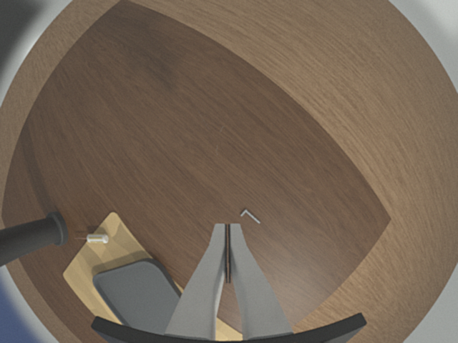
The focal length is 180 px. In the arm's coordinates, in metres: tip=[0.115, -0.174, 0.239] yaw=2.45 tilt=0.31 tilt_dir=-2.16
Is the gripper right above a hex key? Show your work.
Hex key: at (250, 214)
Spot straight below the gripper: (230, 198)
Error right in the image ≈ 0.032 m
Error up in the image ≈ -0.027 m
Image right, in the arm's axes = (cos(yaw), sin(yaw)) = (cos(2.45), sin(2.45)) = (-0.770, 0.638)
Image up, in the arm's axes = (-sin(yaw), cos(yaw)) = (-0.638, -0.770)
Move = error right × image right + error up × image up = 0.032 × (-0.770, 0.638) + (-0.027) × (-0.638, -0.770) = (-0.007, 0.041) m
New position = tip + move = (0.115, -0.174) + (-0.007, 0.041) = (0.108, -0.133) m
Distance to move = √((-0.007)² + 0.041²) = 0.042 m
Lined up (within 0.02 m)? 0.042 ≥ 0.02, so no
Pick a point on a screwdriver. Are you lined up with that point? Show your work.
Screwdriver: at (96, 238)
Spot straight below the gripper: (230, 198)
Error right in the image ≈ -0.270 m
Error up in the image ≈ -0.090 m
Image right, in the arm's axes = (cos(yaw), sin(yaw)) = (cos(2.45), sin(2.45)) = (-0.770, 0.638)
Image up, in the arm's axes = (-sin(yaw), cos(yaw)) = (-0.638, -0.770)
Move = error right × image right + error up × image up = -0.270 × (-0.770, 0.638) + (-0.090) × (-0.638, -0.770) = (0.265, -0.103) m
New position = tip + move = (0.115, -0.174) + (0.265, -0.103) = (0.380, -0.277) m
Distance to move = √(0.265² + (-0.103)²) = 0.284 m
Lined up (within 0.02 m)? 0.284 ≥ 0.02, so no
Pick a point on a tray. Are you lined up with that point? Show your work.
Tray: at (139, 294)
Spot straight below the gripper: (230, 198)
Error right in the image ≈ -0.195 m
Error up in the image ≈ -0.218 m
Image right, in the arm's axes = (cos(yaw), sin(yaw)) = (cos(2.45), sin(2.45)) = (-0.770, 0.638)
Image up, in the arm's axes = (-sin(yaw), cos(yaw)) = (-0.638, -0.770)
Move = error right × image right + error up × image up = -0.195 × (-0.770, 0.638) + (-0.218) × (-0.638, -0.770) = (0.289, 0.043) m
New position = tip + move = (0.115, -0.174) + (0.289, 0.043) = (0.404, -0.131) m
Distance to move = √(0.289² + 0.043²) = 0.292 m
Lined up (within 0.02 m)? 0.292 ≥ 0.02, so no
